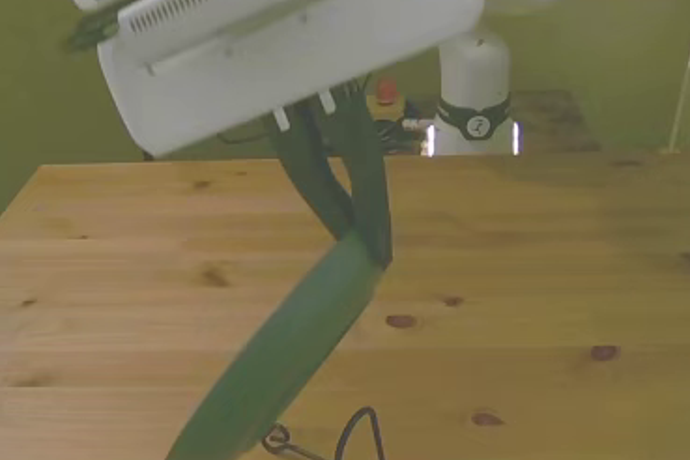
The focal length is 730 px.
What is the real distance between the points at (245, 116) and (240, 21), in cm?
4.8
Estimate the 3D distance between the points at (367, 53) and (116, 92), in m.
0.142
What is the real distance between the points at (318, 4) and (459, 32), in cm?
6.8
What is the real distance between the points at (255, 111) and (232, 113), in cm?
1.3
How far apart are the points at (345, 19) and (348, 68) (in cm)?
2.3
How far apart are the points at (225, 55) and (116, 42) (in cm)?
5.9
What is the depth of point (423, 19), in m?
0.326
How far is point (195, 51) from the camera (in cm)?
37.2
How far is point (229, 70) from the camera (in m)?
0.367
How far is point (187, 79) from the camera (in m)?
0.376
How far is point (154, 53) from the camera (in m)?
0.380
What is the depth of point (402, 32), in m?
0.331
